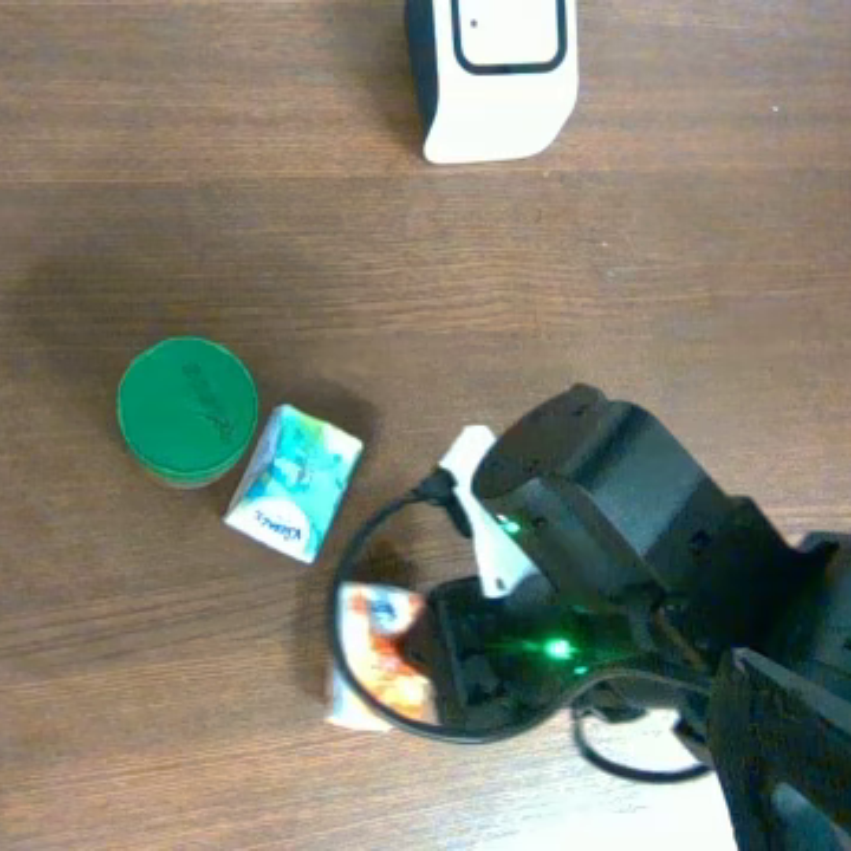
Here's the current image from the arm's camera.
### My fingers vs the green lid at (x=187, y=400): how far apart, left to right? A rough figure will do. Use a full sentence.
The side-to-side move that centers the gripper on the green lid at (x=187, y=400) is 69 mm to the left.

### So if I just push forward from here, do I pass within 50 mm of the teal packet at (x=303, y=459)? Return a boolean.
False

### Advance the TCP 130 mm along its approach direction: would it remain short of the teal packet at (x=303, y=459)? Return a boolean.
True

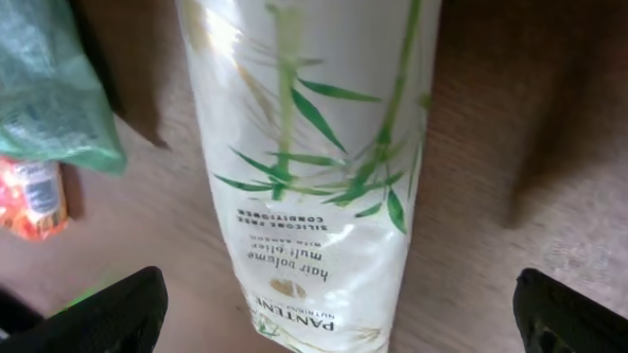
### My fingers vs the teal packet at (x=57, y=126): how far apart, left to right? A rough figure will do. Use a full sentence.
The side-to-side move that centers the gripper on the teal packet at (x=57, y=126) is 108 mm to the left.

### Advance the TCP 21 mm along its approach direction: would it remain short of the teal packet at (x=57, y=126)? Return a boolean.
True

